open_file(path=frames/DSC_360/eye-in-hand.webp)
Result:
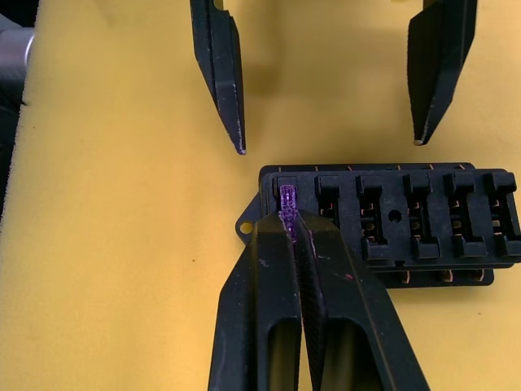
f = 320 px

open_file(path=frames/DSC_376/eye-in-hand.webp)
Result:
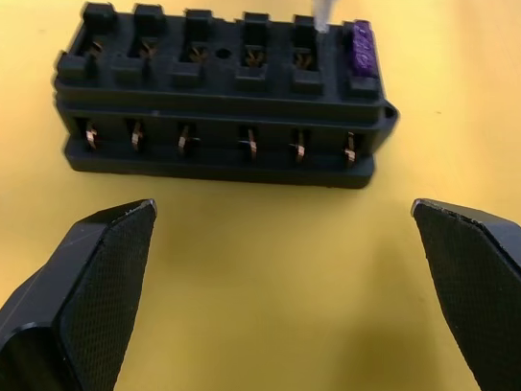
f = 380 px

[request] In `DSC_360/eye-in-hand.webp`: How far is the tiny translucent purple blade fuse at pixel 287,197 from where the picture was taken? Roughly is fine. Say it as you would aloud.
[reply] one hundred thirteen millimetres
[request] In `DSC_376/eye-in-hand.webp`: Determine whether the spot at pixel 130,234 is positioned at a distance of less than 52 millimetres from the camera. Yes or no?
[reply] no
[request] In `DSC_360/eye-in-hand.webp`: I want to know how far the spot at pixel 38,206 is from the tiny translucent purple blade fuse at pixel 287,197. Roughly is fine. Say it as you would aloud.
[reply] one hundred twelve millimetres
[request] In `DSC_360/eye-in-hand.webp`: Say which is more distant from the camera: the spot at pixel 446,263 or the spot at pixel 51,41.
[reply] the spot at pixel 51,41
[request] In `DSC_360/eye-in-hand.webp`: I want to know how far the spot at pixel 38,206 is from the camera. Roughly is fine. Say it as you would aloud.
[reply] one hundred thirty-nine millimetres
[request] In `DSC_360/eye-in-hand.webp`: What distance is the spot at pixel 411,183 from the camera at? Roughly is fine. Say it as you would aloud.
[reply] one hundred sixteen millimetres
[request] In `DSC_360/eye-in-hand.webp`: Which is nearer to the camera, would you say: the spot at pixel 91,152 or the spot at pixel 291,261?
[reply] the spot at pixel 291,261
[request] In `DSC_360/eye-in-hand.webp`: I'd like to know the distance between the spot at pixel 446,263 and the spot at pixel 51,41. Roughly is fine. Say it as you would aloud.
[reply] two hundred five millimetres
